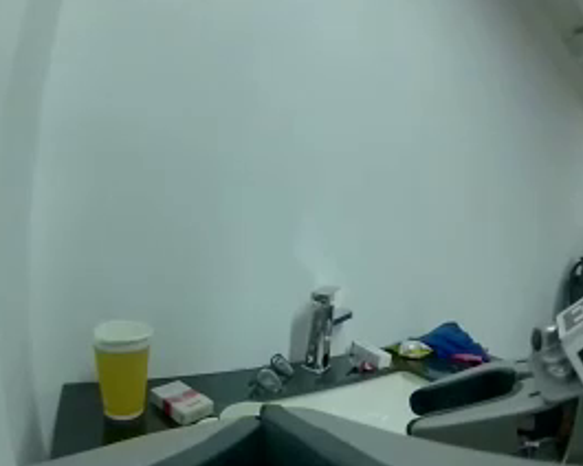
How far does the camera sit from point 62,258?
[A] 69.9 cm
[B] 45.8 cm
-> B
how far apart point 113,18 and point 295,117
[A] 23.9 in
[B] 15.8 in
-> B
